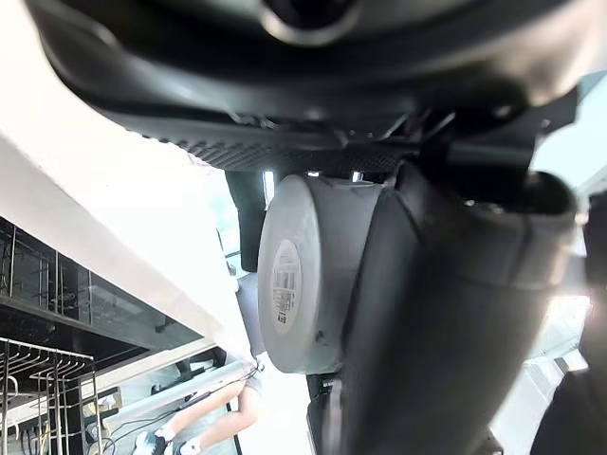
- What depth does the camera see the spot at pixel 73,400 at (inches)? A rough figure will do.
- approximately 21 in
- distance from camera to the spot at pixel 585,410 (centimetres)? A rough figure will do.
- approximately 7 cm
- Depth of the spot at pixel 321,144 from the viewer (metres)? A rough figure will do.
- approximately 0.06 m
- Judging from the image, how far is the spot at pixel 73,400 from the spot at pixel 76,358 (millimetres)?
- approximately 124 mm
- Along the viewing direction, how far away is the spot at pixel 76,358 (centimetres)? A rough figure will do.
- approximately 50 cm
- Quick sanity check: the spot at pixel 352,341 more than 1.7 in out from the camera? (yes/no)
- yes
